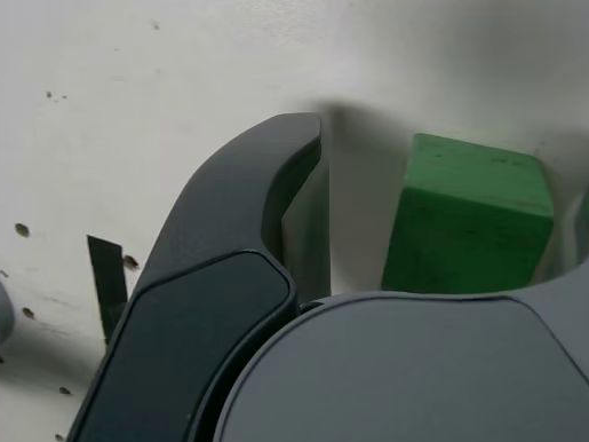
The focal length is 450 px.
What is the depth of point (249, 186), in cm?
9.1
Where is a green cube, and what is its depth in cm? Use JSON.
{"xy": [474, 220], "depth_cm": 11.3}
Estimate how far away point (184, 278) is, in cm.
7.4
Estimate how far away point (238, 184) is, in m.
0.09
